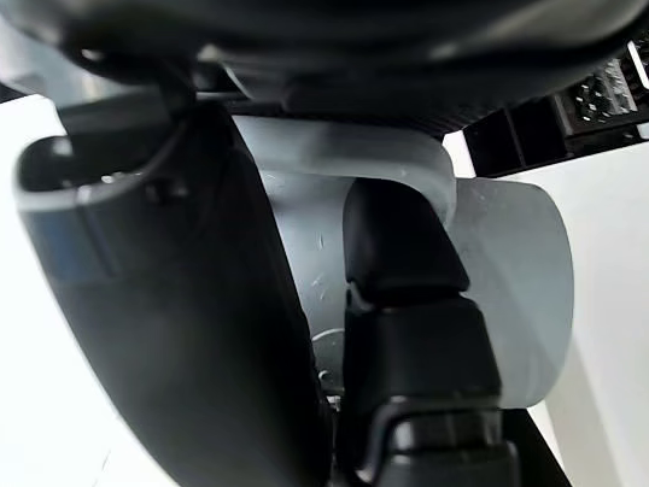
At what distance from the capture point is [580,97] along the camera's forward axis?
0.372 meters

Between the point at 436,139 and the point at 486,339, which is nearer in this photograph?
the point at 486,339

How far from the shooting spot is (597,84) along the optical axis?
1.227ft

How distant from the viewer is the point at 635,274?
0.320 m

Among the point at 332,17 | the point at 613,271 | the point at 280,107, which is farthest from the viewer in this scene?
the point at 613,271

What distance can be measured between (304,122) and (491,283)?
0.214 ft

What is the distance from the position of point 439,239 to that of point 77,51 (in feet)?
0.209

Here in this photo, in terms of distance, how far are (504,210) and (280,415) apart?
0.266ft

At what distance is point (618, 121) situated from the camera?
36.2cm

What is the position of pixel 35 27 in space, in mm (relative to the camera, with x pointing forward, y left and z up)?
(43, 34, 26)

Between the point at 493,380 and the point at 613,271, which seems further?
the point at 613,271

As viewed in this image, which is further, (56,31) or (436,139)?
(436,139)

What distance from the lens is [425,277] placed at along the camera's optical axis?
6.6cm

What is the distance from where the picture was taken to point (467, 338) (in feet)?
0.200

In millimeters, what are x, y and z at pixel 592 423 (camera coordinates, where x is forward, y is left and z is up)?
(303, -230, -154)

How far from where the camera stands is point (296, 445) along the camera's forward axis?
0.245 feet

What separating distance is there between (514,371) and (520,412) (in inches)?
0.54

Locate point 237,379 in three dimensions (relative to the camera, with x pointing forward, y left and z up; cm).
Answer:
(6.4, 1.5, -2.3)

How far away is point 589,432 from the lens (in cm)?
30.2

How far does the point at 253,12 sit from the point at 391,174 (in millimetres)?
44

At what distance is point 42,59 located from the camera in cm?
4.5

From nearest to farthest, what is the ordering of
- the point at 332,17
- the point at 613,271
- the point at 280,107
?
the point at 332,17 → the point at 280,107 → the point at 613,271

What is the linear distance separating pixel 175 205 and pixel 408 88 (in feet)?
0.125
